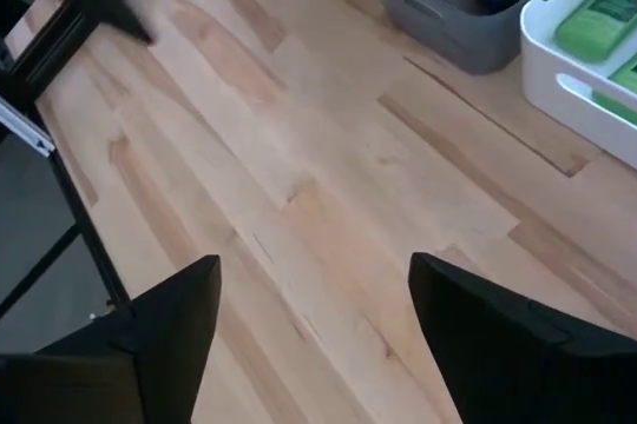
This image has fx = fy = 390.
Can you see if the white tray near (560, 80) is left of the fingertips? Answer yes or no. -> No
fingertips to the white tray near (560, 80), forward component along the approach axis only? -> 155mm
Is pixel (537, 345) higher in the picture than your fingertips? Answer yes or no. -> No
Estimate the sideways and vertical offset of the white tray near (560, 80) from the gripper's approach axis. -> 159mm to the right and 48mm up
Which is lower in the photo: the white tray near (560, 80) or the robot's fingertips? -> The robot's fingertips
